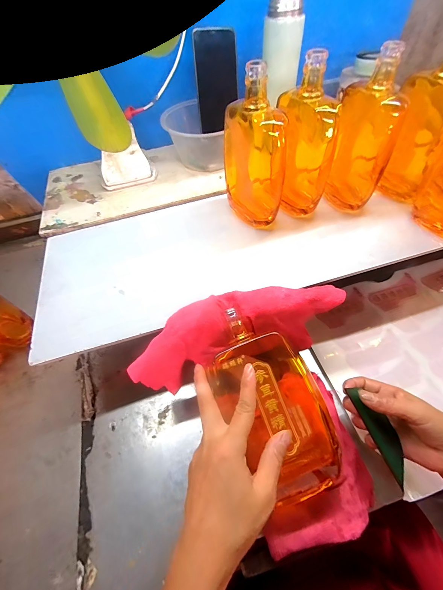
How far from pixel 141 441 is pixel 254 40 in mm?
723

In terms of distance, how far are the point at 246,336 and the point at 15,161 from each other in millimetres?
612

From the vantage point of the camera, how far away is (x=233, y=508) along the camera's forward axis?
0.652 feet

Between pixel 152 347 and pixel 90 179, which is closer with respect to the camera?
pixel 152 347

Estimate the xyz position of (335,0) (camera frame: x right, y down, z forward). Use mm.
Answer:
(214, -554, 483)

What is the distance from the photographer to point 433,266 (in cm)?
50.9

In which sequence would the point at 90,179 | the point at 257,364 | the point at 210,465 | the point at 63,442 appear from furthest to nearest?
the point at 90,179 > the point at 63,442 > the point at 257,364 > the point at 210,465

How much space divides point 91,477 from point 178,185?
482 mm

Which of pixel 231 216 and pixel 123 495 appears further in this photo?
pixel 231 216

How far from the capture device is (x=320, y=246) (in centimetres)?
41.5

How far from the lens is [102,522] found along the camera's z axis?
1.019ft

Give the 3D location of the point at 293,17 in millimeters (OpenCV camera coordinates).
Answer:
(109, -422, 390)

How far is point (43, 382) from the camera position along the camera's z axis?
1.389 ft

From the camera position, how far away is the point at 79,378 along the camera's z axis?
0.419 m

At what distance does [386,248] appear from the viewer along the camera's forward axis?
15.21 inches

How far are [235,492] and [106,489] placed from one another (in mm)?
227

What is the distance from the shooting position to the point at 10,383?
0.425m

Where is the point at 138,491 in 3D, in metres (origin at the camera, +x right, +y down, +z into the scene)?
(-0.106, 0.249, 0.326)

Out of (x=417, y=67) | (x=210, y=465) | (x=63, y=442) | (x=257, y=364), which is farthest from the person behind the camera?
(x=417, y=67)

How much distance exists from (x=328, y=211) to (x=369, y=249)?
0.093 metres

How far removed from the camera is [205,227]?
0.444 metres

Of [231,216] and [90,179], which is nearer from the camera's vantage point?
[231,216]

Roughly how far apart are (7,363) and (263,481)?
465 millimetres
